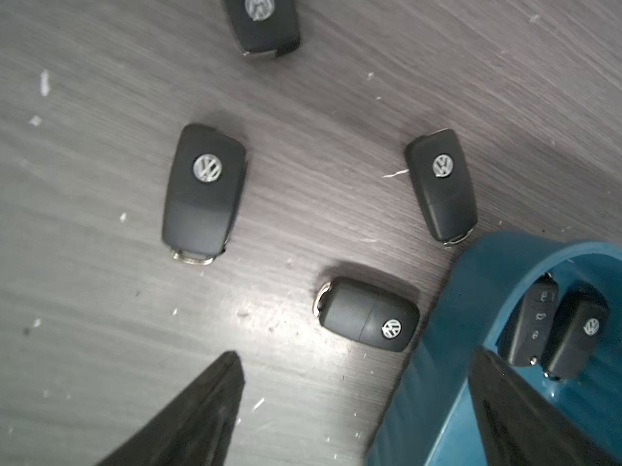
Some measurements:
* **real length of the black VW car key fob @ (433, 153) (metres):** 0.07
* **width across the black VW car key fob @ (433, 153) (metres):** 0.03
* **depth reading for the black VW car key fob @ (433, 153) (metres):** 0.16
